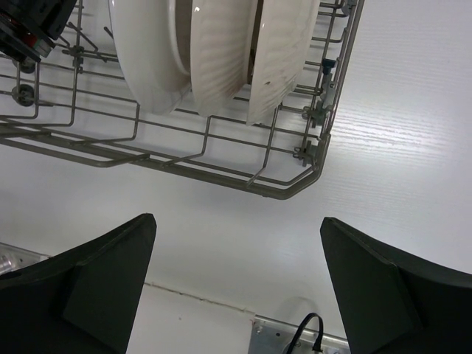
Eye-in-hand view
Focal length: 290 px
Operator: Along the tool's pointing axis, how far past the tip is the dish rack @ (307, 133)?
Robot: 21.8 cm
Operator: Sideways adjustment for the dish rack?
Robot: 9.2 cm to the right
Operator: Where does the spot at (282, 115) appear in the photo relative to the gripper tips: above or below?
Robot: Above
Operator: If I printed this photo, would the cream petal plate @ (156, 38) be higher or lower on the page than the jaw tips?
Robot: Higher
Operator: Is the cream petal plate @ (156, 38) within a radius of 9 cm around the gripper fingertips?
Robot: No
